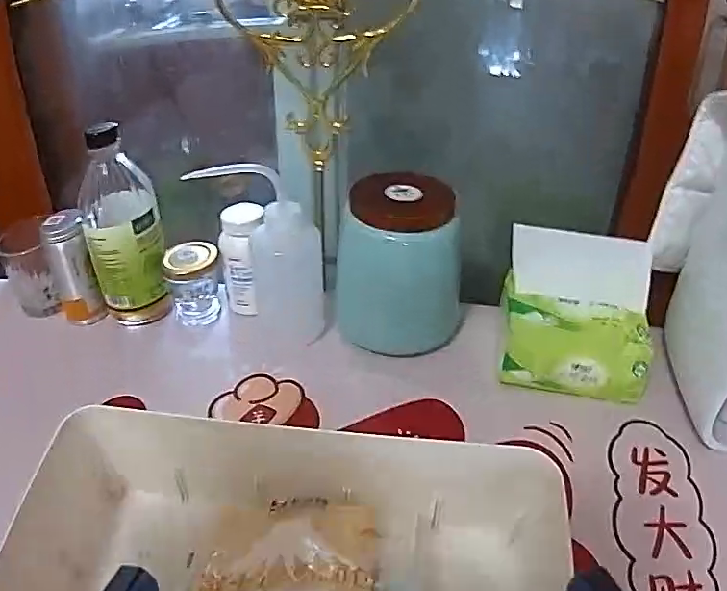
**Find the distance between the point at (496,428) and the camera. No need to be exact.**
45 centimetres

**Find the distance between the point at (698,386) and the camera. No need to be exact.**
43 centimetres

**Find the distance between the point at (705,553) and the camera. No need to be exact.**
35 centimetres

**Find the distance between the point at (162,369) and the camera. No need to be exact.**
50 centimetres

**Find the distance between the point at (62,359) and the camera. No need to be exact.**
51 centimetres

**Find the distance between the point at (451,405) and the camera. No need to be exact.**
47 centimetres

